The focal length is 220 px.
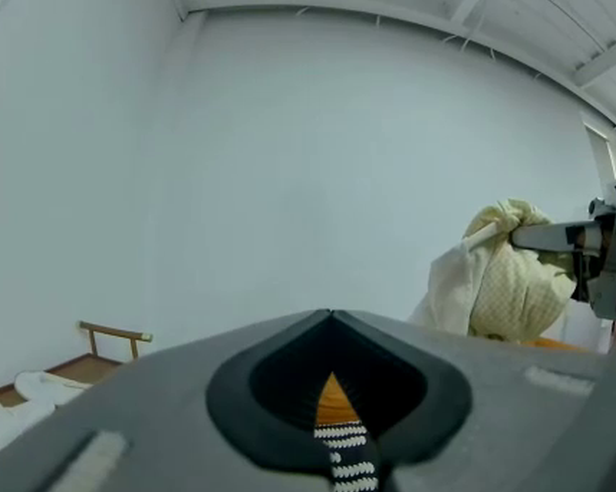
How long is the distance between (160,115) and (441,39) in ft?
6.722

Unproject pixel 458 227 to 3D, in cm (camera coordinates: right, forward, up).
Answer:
(85.0, 106.5, 7.7)

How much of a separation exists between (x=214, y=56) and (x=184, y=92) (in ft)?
1.013

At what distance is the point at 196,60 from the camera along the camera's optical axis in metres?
0.961

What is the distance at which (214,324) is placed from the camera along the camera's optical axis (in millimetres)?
1024

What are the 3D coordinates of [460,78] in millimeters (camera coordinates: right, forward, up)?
(1084, 1022, 1150)

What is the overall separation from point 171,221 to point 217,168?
1.155 feet

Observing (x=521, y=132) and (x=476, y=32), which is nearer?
(x=476, y=32)

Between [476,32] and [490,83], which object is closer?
[476,32]

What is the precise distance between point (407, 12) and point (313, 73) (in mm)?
830

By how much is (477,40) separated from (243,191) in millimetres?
2014

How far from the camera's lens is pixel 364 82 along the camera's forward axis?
100.9cm

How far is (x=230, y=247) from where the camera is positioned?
1014 mm

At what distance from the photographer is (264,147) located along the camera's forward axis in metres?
1.004

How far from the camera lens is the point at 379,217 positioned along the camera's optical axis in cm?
104.4

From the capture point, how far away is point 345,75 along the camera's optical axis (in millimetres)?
1003

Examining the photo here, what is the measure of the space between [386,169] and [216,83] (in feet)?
3.583

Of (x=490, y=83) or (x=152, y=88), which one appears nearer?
(x=152, y=88)

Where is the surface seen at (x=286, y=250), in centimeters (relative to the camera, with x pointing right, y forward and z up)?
(-10.1, 102.7, -2.1)

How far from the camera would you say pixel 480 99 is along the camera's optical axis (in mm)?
1034

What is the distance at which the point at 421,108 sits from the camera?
3.373 feet
